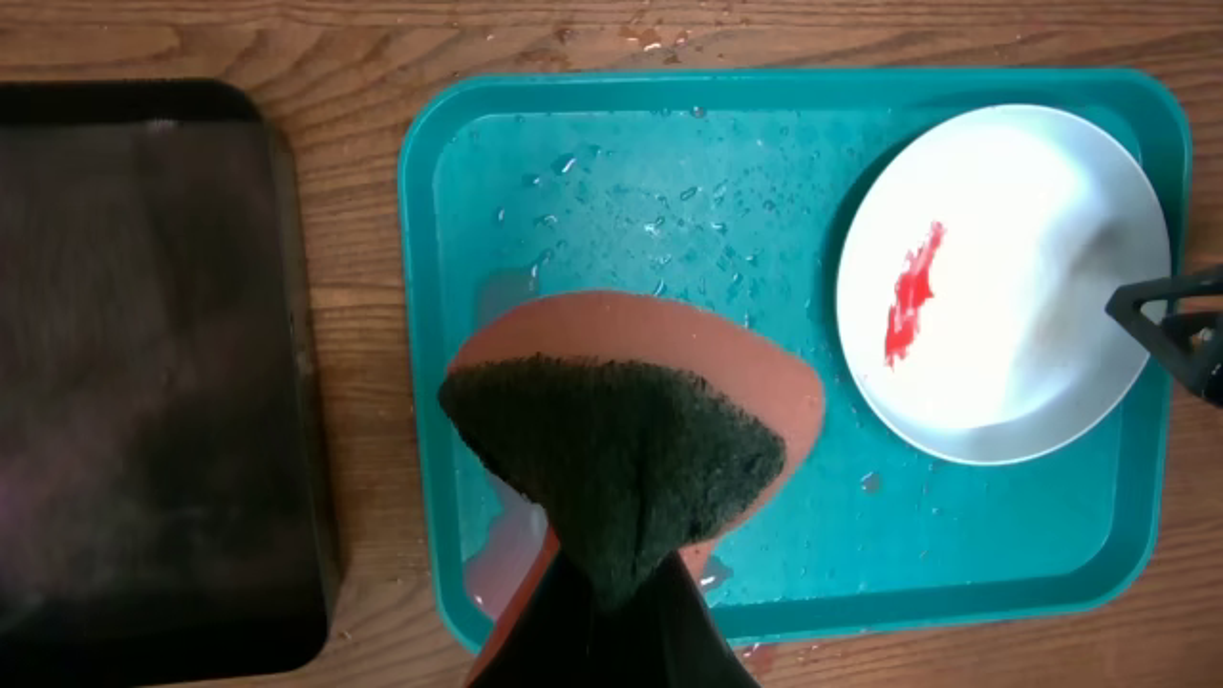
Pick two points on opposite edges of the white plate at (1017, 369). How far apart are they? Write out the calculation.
Physical size ≈ 19.1 cm
Edge pixels: (955, 458), (1045, 107)
Apparent size = √((1045 - 955)² + (458 - 107)²) = 362 px
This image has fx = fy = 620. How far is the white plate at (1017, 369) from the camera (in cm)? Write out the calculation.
Distance = focal length · physical size / apparent size = 620 · 19.1 / 362 = 32.7 cm
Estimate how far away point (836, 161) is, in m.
0.32
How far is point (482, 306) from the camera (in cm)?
31.7
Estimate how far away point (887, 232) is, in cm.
32.9
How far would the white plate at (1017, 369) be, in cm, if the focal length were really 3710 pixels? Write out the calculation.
Distance = focal length · physical size / apparent size = 3710 · 19.1 / 362 = 195.7 cm
